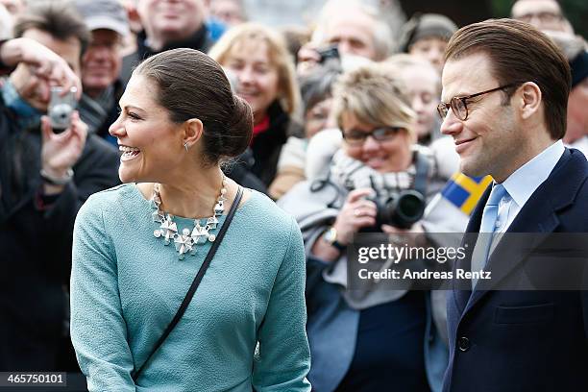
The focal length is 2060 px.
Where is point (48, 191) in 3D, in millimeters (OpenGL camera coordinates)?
(-1097, 19, -9219)

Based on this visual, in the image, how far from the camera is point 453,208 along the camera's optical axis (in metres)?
9.02

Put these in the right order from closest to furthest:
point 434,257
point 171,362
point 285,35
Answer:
1. point 171,362
2. point 434,257
3. point 285,35

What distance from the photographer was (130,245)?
6.14m

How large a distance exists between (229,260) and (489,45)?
3.36 ft

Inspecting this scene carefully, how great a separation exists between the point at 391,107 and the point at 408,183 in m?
0.40

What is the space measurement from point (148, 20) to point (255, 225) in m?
5.88

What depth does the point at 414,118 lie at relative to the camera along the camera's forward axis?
9586 mm

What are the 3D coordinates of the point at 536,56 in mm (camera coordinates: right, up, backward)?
(727, 419, -6187)

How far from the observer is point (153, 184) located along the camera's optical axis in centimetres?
655

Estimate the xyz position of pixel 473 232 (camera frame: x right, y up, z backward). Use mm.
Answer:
(583, -117, -6715)

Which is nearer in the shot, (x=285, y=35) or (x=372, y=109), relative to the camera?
(x=372, y=109)

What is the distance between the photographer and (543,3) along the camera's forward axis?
542 inches

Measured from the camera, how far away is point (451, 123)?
20.9 ft

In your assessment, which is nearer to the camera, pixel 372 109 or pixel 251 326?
pixel 251 326

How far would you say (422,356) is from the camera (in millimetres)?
8797

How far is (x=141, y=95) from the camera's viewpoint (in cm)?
621

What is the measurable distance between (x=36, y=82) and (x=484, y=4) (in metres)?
18.6

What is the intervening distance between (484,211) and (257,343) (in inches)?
33.5

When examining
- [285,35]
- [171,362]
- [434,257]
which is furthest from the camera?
[285,35]

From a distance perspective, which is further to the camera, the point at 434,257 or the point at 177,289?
the point at 434,257

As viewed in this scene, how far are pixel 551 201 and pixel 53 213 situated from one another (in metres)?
3.57

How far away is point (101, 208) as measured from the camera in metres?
6.21
